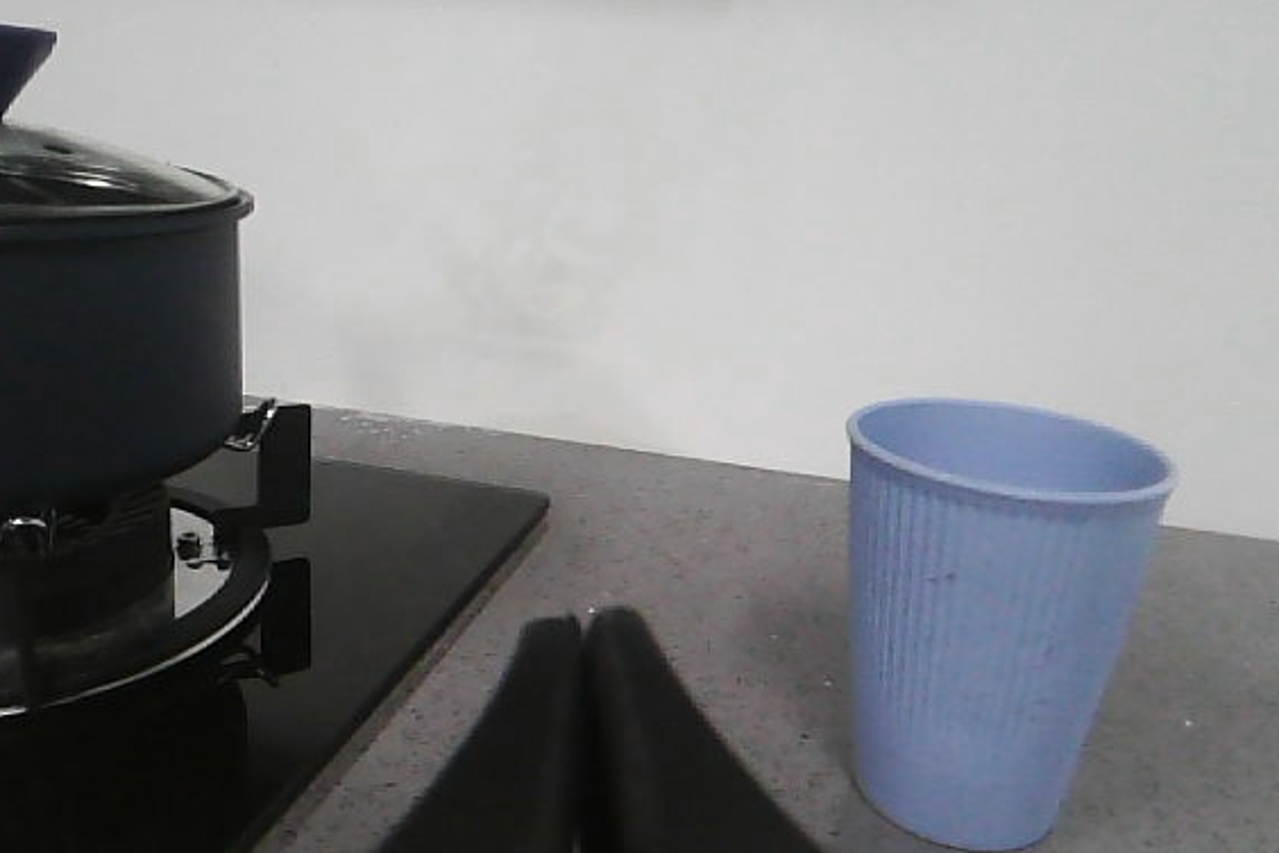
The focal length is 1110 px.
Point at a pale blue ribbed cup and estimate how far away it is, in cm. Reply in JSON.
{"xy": [1003, 520], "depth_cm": 25.9}
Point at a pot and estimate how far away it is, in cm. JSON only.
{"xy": [51, 275], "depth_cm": 29.9}
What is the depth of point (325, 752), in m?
0.317
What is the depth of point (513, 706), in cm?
9.0
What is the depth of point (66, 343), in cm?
30.6
